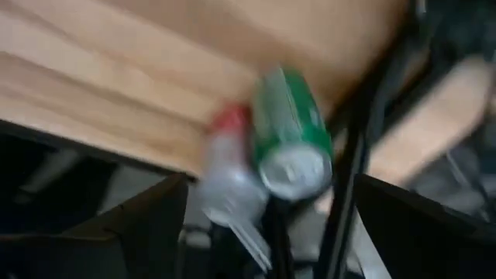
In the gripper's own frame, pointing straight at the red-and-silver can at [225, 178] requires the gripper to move down.
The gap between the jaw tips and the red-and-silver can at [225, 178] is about 11.7 cm.
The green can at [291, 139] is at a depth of 18.9 cm.
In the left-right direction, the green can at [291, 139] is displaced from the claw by 1.8 cm right.
